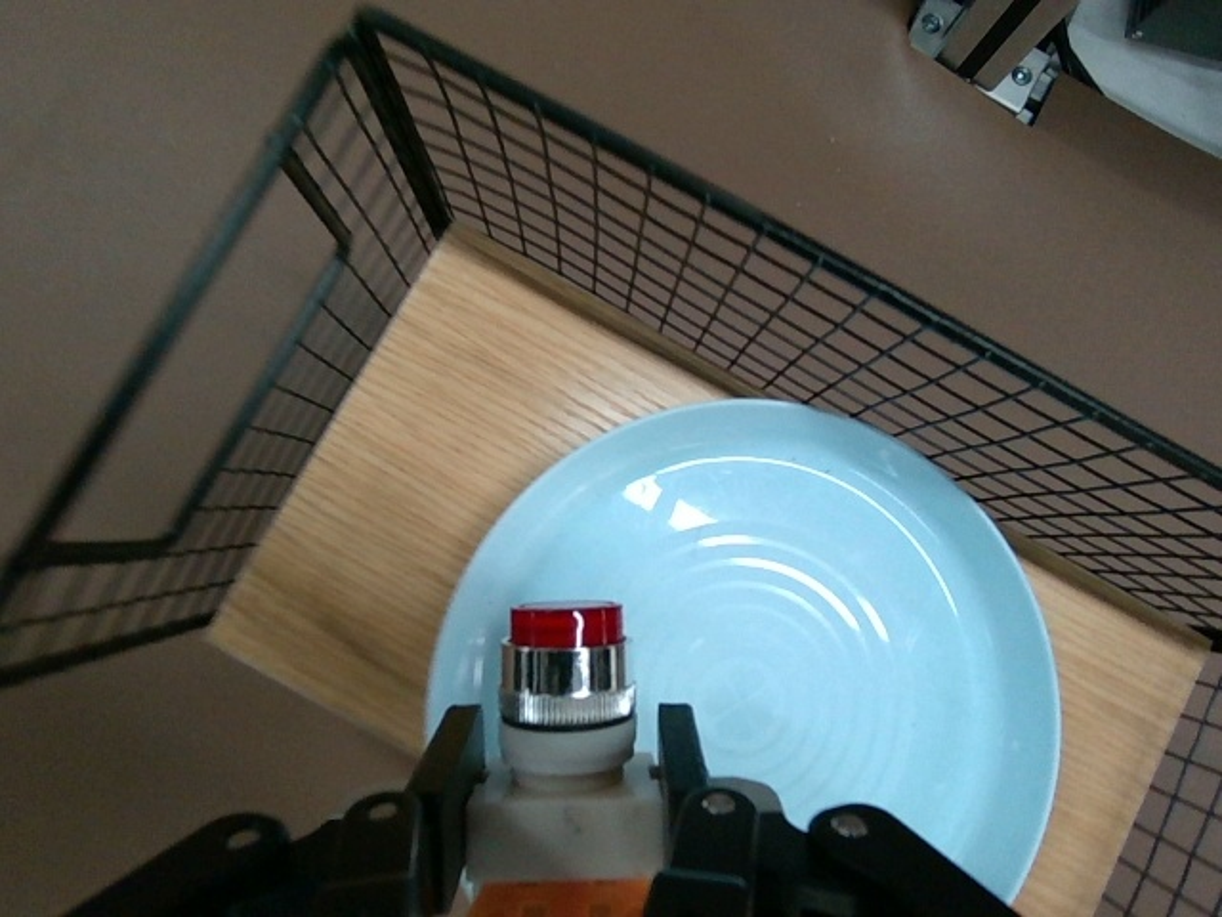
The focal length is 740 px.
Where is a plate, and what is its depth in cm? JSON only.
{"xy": [860, 652], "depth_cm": 22.8}
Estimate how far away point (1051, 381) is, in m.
0.15
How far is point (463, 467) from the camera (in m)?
0.23
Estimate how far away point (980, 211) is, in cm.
41.5
